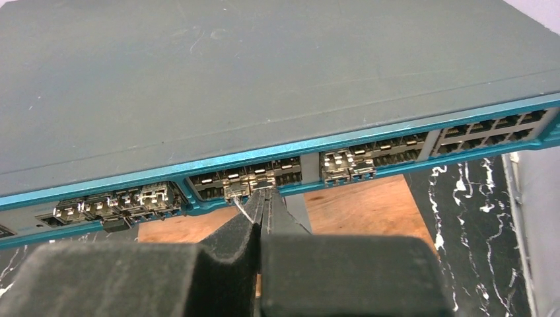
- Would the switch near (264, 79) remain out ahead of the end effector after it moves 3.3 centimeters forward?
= Yes.
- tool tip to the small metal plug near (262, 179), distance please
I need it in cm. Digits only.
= 1
